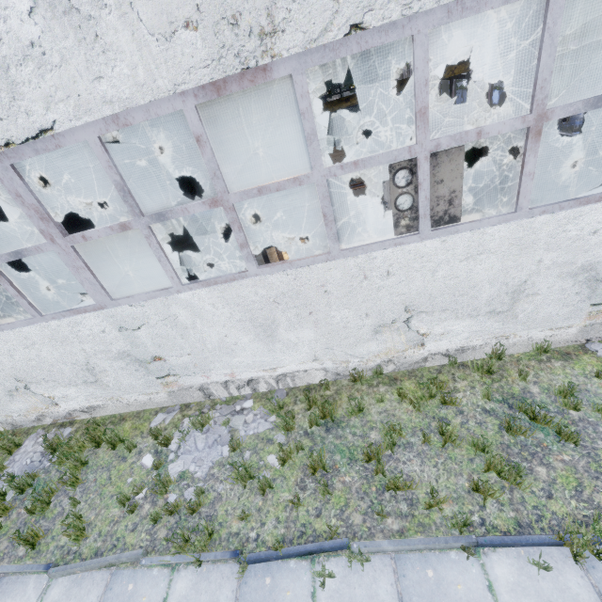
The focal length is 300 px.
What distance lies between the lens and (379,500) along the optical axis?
425 cm

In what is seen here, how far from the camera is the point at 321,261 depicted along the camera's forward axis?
4633mm

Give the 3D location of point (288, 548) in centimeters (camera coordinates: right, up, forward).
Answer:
(-17, -325, 395)

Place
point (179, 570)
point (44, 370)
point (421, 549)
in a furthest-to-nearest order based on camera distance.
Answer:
point (44, 370) > point (179, 570) > point (421, 549)

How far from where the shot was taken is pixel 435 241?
172 inches

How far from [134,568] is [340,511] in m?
3.09

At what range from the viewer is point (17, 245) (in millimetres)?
12648

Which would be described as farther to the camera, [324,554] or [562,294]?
[562,294]

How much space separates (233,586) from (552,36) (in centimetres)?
732

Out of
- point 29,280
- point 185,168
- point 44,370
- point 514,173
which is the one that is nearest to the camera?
point 44,370

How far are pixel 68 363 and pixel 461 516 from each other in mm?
7217

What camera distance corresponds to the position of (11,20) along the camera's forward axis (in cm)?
307

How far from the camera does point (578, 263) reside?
4523mm

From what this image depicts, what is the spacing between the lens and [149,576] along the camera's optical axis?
422 cm

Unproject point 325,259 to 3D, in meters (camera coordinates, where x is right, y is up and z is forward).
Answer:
(0.38, 0.64, 4.61)

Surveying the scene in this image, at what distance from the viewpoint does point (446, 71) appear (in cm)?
383

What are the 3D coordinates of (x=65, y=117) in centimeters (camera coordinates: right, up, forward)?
(-279, 217, 356)

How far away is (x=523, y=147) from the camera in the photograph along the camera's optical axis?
3738 millimetres

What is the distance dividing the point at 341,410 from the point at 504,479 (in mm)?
2385

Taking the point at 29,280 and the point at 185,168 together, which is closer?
the point at 185,168

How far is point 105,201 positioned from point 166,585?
34.2 feet

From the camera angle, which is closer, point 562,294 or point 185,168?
point 562,294

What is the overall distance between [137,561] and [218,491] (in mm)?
1354
